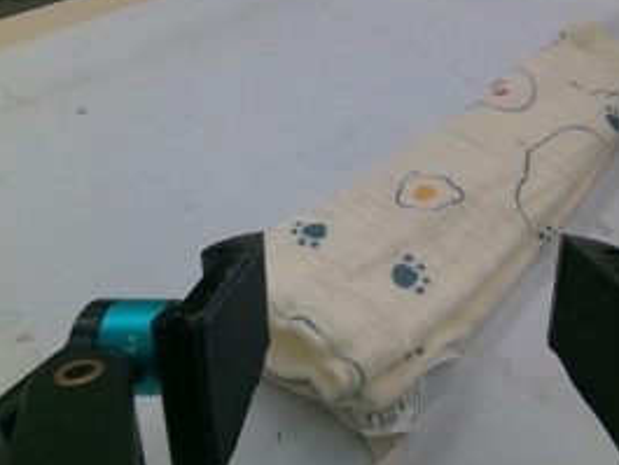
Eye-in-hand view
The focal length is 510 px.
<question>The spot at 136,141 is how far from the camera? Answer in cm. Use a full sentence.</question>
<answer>From the lens, the spot at 136,141 is about 28.1 centimetres away.</answer>
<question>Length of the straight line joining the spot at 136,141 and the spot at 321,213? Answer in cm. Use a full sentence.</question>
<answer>The distance from the spot at 136,141 to the spot at 321,213 is 12.4 centimetres.</answer>
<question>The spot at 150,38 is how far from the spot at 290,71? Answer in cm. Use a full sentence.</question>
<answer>The distance of the spot at 290,71 from the spot at 150,38 is about 10.1 centimetres.</answer>
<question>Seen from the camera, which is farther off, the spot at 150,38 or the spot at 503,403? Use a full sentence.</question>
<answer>Between the spot at 150,38 and the spot at 503,403, the more distant from the lens is the spot at 150,38.</answer>
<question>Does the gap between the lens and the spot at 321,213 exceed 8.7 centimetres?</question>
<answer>yes</answer>
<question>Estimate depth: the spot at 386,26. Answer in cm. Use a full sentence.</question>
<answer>The photo places the spot at 386,26 at a depth of 36.3 centimetres.</answer>
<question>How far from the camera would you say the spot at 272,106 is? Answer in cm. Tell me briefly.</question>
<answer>The scene depth at the spot at 272,106 is 30.1 centimetres.</answer>
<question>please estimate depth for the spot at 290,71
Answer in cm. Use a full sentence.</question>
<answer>Relative to the camera, the spot at 290,71 sits at a depth of 32.5 centimetres.</answer>
